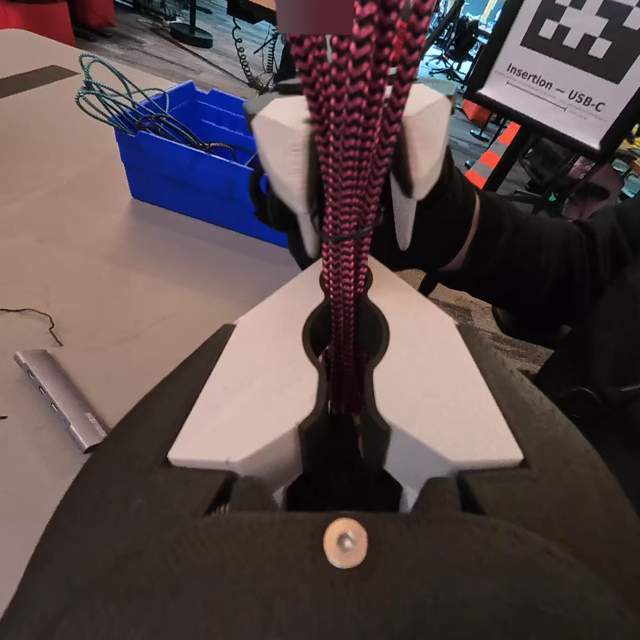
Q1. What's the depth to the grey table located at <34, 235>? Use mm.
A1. Close to 408 millimeters.

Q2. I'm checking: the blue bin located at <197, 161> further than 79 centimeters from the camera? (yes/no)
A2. no

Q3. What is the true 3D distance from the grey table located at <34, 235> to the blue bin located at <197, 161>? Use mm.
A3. About 188 millimeters apart.

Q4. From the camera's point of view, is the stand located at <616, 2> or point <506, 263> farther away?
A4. It would be the stand located at <616, 2>.

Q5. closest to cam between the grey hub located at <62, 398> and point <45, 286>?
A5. Closer: the grey hub located at <62, 398>

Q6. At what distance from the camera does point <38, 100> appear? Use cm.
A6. Roughly 58.7 centimeters from the viewpoint.

